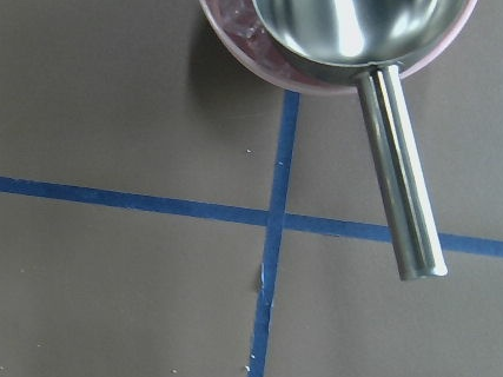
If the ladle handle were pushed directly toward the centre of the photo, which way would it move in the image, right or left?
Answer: Left.
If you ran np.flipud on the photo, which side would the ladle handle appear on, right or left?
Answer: Right.
